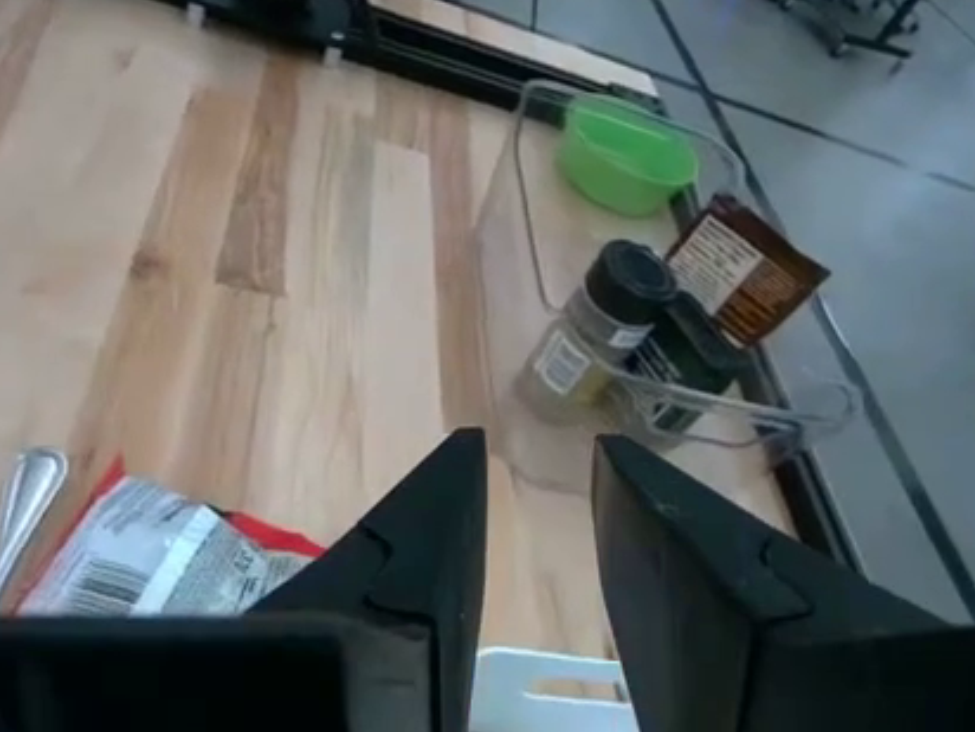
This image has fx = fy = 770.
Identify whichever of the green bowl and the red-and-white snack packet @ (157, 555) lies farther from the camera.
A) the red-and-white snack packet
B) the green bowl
B
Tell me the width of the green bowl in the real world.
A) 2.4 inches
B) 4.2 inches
B
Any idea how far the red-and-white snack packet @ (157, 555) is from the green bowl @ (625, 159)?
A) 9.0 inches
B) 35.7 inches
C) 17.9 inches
C
